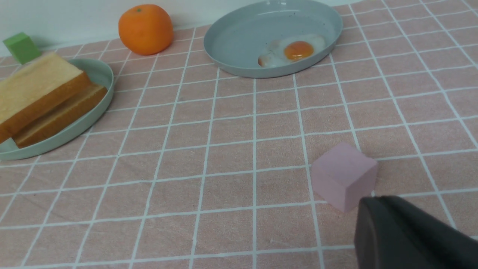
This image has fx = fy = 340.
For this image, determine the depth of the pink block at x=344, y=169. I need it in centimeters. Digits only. 25.1
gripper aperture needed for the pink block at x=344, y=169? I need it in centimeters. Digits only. 4.9
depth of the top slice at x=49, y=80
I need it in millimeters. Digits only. 397
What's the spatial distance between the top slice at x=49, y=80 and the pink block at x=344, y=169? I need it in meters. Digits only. 0.348
